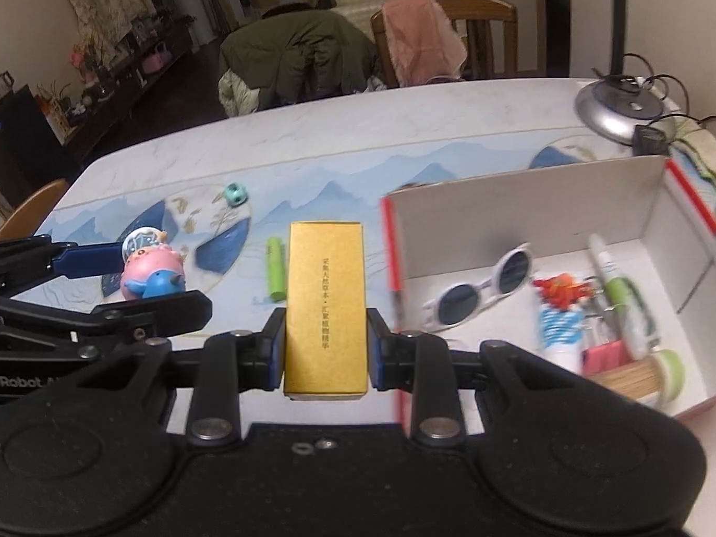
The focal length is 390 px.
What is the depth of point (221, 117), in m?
2.680
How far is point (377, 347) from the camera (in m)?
0.104
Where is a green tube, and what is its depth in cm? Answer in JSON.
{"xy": [276, 269], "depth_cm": 40.8}
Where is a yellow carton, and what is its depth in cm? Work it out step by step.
Pixel: (325, 303)
Endpoints: (286, 309), (366, 309)
Apparent size = 366 − 286 = 80 px
True size ≈ 2.7 cm
Depth = focal length × true size ÷ apparent size = 390 × 2.7 ÷ 80 = 13.2 cm
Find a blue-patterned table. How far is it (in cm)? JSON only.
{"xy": [336, 142], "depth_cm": 58.3}
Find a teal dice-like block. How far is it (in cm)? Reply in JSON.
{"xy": [235, 195], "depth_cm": 52.1}
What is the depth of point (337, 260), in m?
0.141
